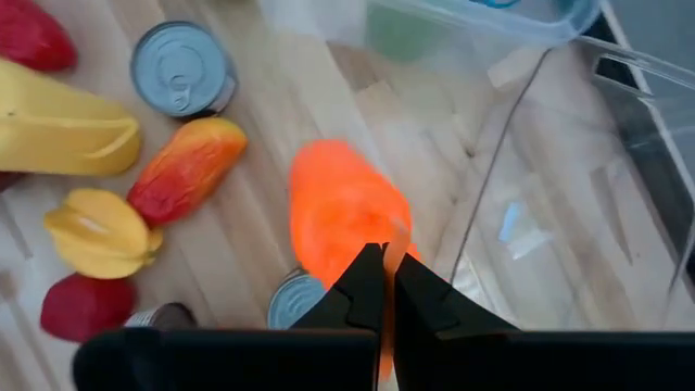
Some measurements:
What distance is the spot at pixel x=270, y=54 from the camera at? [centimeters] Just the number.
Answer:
34.8
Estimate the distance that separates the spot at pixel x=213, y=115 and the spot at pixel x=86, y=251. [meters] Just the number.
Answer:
0.161
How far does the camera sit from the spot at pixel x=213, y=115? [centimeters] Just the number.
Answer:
33.9
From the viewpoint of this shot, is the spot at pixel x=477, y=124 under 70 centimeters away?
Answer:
yep
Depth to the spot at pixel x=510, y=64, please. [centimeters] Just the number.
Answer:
35.0
